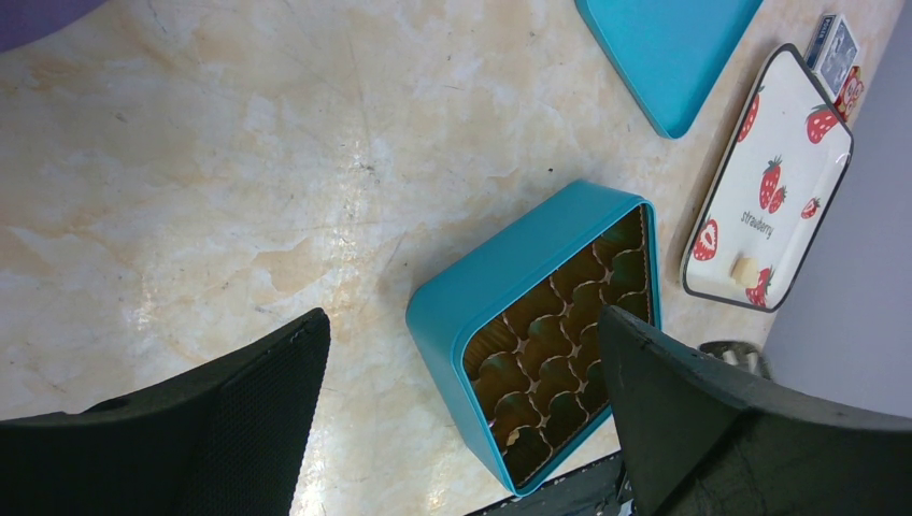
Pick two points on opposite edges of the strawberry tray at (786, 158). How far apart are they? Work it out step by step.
True size ≈ 27.3 cm
Edges: (726, 302), (818, 83)
Size in the image = √((818 - 726)² + (302 - 83)²) = 238 px
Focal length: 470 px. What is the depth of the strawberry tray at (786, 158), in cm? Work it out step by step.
Depth = focal length · true size / size in the image = 470 · 27.3 / 238 = 53.9 cm
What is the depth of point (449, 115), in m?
0.275
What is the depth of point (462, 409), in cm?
31.2
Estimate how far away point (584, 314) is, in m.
0.342
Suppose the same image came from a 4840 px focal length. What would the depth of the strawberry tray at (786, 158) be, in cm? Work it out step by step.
Depth = focal length · true size / size in the image = 4840 · 27.3 / 238 = 555.2 cm
